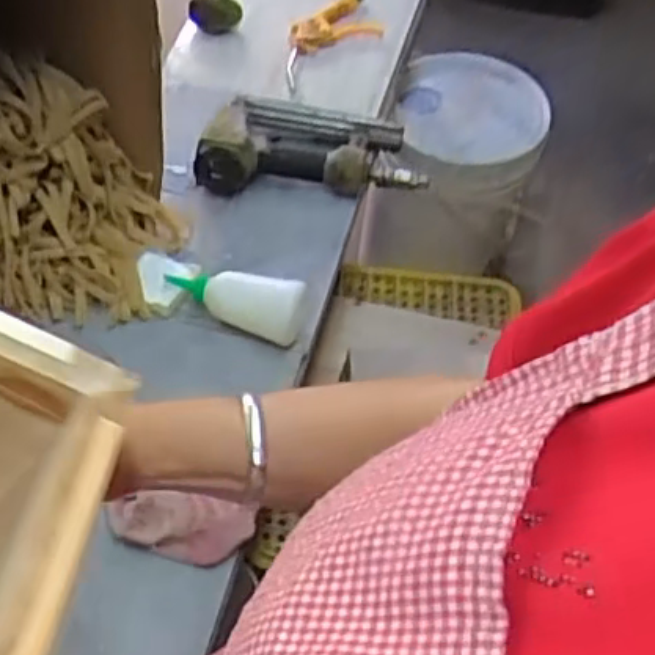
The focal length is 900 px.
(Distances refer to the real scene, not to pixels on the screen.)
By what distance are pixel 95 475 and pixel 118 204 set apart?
0.691m

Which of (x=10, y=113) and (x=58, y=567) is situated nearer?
(x=58, y=567)

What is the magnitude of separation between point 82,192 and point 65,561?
2.349 ft

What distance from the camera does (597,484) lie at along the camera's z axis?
0.802 ft

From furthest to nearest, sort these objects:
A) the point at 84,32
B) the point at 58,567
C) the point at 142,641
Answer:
the point at 84,32
the point at 142,641
the point at 58,567

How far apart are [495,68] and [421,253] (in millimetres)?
333

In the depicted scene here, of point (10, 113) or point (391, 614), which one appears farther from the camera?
point (10, 113)

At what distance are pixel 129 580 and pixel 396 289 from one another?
2.797 feet

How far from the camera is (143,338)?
0.918 m

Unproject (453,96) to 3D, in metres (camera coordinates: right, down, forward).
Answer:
(0.204, -0.387, 1.676)

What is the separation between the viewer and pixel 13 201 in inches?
36.04

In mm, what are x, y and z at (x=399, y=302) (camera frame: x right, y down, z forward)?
(108, -35, 1480)

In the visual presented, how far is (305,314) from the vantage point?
0.927m

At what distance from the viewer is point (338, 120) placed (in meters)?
1.160

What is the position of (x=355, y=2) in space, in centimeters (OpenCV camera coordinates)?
(2.9, -42.8, 130.2)

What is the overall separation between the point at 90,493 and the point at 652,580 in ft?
0.610

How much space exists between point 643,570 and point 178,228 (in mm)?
830

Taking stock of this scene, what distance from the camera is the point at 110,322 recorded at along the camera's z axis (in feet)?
3.009

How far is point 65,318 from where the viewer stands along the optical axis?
0.942 meters

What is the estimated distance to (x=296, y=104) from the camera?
1.161 m

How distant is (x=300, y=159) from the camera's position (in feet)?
3.521

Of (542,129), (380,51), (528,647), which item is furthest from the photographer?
(542,129)

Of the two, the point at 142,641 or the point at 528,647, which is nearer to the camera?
the point at 528,647
